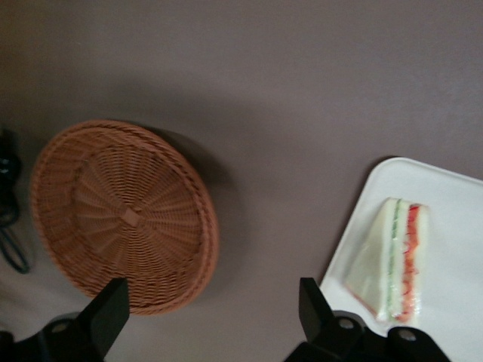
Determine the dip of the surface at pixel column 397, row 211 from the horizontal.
15 deg.

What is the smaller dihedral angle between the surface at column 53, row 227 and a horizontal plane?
59 deg.

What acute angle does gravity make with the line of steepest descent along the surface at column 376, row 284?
6 deg.

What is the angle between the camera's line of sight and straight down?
21 deg.

